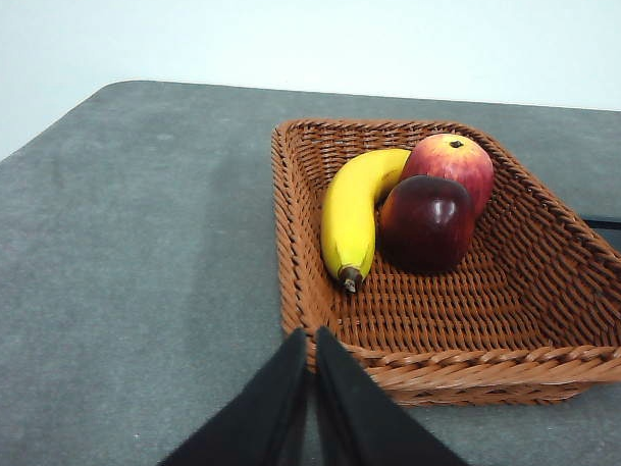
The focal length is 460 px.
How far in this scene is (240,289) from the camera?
31.7 cm

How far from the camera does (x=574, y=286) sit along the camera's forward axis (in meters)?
0.28

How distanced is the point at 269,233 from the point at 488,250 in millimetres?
172

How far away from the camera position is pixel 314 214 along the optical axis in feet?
1.17

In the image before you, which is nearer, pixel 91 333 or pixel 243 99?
pixel 91 333

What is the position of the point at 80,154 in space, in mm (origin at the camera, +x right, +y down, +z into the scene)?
(-236, -80, 476)

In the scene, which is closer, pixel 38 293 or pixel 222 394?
pixel 222 394

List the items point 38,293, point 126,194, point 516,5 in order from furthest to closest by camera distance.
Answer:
point 516,5, point 126,194, point 38,293

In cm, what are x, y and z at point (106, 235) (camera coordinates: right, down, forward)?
(-15.8, 0.2, 36.0)

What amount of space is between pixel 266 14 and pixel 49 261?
47.5 centimetres

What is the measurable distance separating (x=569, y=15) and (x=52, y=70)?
745 millimetres

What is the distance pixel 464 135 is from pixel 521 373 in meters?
0.28

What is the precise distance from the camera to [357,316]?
0.944 ft

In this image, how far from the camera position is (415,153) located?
1.176ft

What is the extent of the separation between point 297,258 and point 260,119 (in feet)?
1.31

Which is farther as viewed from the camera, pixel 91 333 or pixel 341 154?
pixel 341 154

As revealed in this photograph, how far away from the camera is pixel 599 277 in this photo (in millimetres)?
265

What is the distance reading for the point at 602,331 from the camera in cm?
25.3

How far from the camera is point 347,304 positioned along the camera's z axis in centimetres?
29.4

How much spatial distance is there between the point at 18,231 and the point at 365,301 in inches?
10.58

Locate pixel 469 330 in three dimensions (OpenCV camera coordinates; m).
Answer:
(0.096, 0.059, 0.281)

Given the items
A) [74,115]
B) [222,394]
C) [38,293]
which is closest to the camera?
[222,394]

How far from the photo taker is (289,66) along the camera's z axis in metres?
0.69
